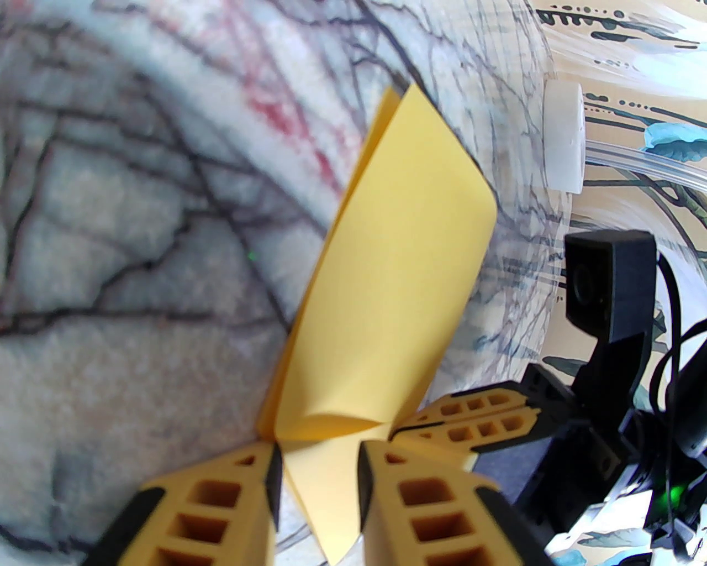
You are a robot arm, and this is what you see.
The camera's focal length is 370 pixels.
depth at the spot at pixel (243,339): 8 centimetres.
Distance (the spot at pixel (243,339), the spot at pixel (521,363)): 44 centimetres.
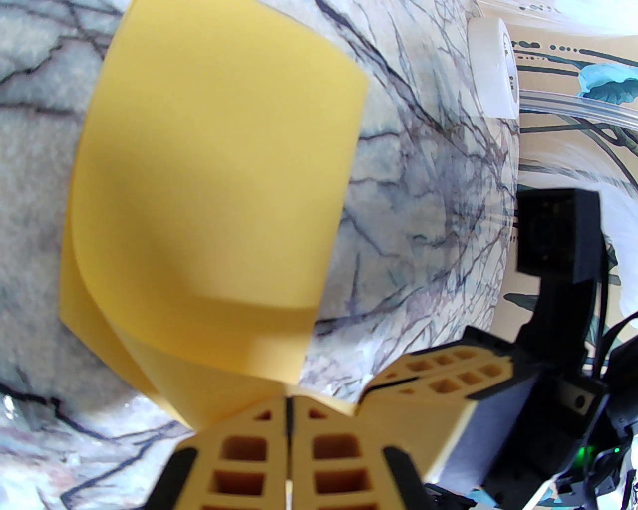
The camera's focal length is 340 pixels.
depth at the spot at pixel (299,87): 11 centimetres.
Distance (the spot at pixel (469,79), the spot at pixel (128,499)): 37 centimetres.
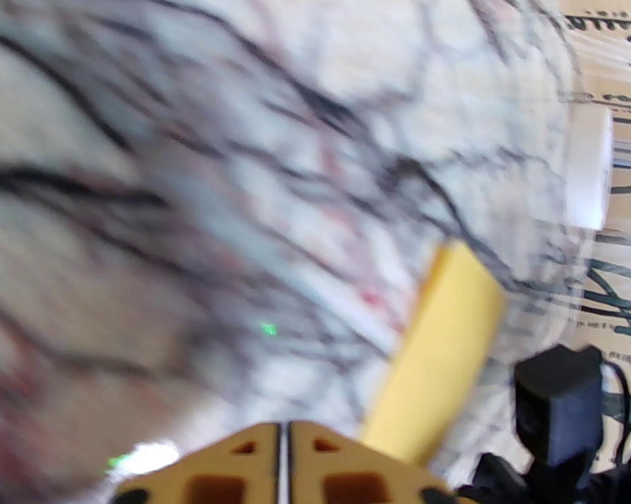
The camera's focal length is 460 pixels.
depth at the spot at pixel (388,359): 16 centimetres.
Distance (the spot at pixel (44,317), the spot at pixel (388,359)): 12 centimetres.
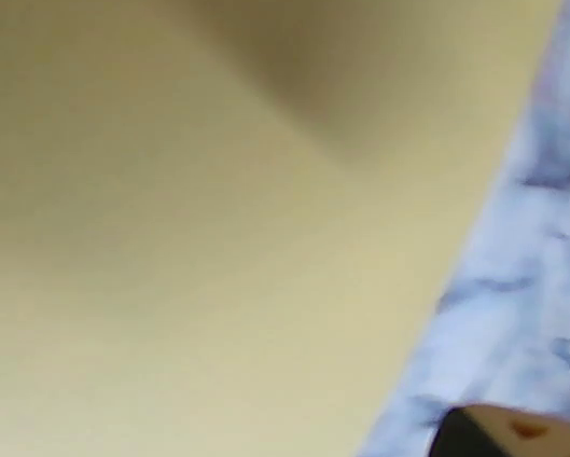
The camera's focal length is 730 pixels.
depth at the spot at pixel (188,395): 13 centimetres.
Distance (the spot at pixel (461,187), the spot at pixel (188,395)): 8 centimetres.
